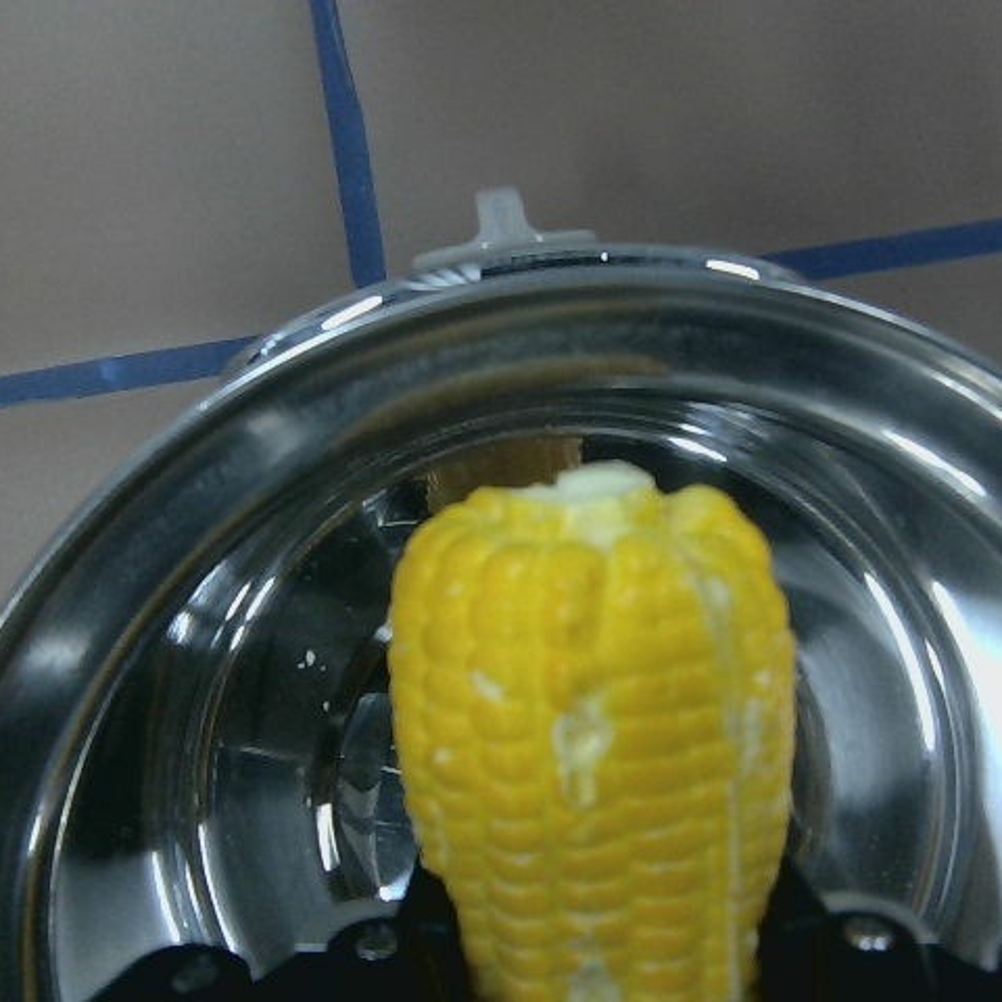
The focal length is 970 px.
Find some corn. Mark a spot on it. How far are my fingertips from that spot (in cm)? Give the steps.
Where the fingertips would meet: pixel (592, 852), depth: about 16.0 cm
Corn: pixel (591, 646), depth: about 10.2 cm
Ahead = object depth - fingertip depth = 10.2 - 16.0 = -5.8 cm
Right of the fingertips: about -0.5 cm
Down from the fingertips: about -4.3 cm
Straight-line distance = sqrt(ahead^2 + right^2 + down^2) = sqrt((-5.8)^2 + (-0.5)^2 + (-4.3)^2) = 7.2 cm
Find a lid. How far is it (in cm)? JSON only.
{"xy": [161, 771], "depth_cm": 21.3}
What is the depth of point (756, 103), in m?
0.282
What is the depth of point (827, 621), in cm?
24.2
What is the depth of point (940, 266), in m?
0.287
